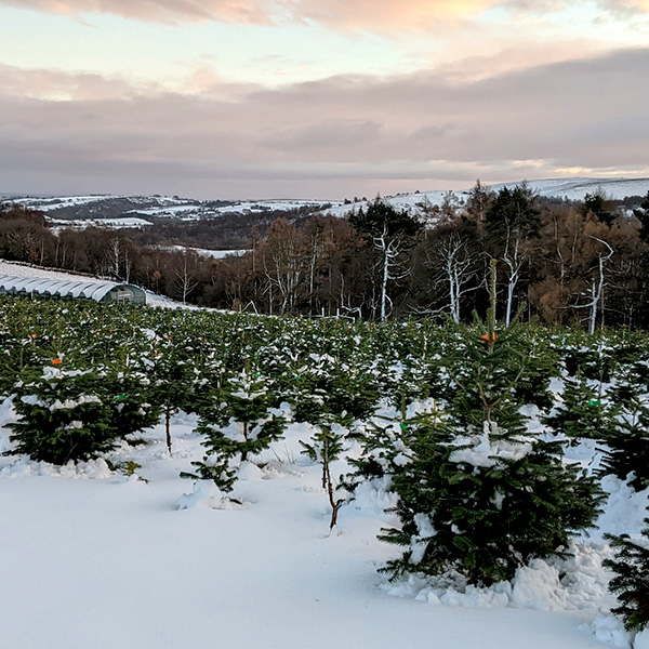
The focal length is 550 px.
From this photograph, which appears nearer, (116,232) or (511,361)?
(511,361)

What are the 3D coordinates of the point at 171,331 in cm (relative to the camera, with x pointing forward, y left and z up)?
(1894, 529, -24)

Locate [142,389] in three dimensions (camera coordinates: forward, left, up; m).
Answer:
(7.27, 2.42, -0.87)

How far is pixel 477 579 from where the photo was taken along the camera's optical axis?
3.39 metres

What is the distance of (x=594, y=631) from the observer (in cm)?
282

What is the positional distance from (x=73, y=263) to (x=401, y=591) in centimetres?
6846

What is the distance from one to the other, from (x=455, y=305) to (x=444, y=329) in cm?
1517

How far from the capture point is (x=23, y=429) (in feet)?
19.8

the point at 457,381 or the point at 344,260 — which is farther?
the point at 344,260

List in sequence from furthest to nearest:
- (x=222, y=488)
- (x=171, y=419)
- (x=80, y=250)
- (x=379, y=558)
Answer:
(x=80, y=250) > (x=171, y=419) > (x=222, y=488) > (x=379, y=558)

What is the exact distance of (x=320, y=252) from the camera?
4400 cm

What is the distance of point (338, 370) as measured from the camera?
9469 mm

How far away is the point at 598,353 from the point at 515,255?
17.3 meters

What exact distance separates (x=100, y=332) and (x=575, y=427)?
15417mm

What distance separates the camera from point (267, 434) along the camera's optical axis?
636 centimetres

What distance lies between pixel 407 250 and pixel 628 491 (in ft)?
110

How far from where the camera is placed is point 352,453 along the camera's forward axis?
730cm

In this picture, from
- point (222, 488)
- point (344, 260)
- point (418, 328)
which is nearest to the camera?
point (222, 488)

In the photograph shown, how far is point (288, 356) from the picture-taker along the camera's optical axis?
40.5 feet

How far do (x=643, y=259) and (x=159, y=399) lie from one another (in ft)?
96.8

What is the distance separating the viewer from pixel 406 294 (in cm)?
3666

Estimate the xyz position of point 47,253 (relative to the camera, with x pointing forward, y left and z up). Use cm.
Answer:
(6419, 3248, 829)
